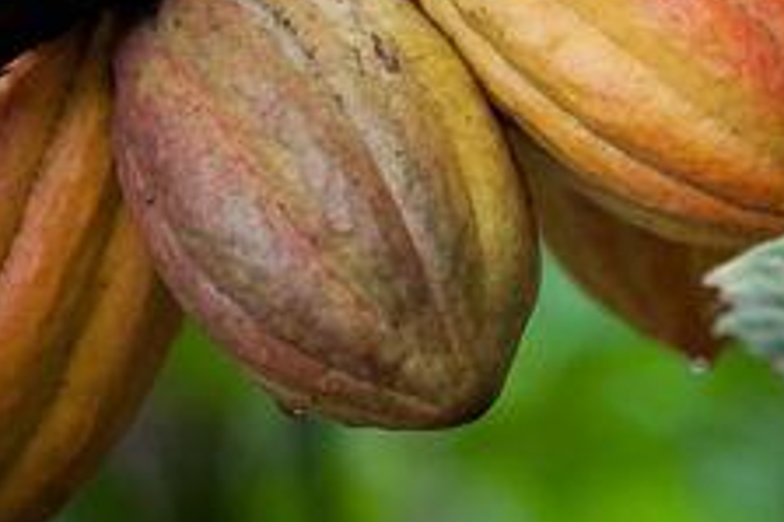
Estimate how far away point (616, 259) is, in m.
0.977
